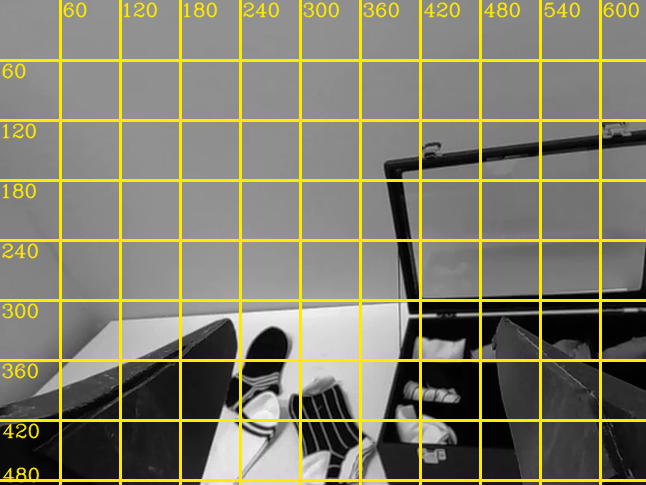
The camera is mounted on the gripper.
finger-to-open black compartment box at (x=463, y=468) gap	41.9 centimetres.
